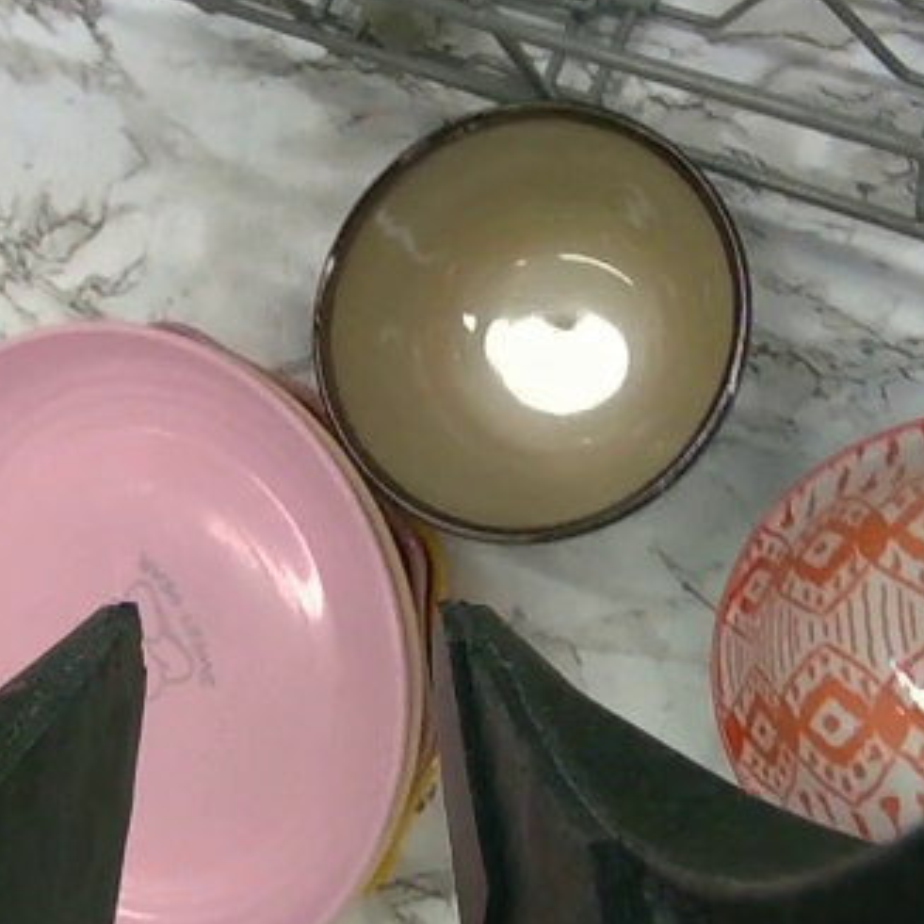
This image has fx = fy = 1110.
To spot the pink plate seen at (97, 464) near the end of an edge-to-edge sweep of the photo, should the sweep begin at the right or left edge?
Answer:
right
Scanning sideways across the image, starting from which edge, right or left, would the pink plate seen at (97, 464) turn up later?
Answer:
right
